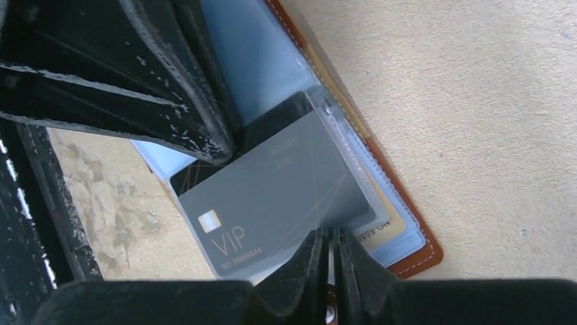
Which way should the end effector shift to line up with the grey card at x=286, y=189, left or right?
left
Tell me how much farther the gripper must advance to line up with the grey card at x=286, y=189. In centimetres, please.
1.4
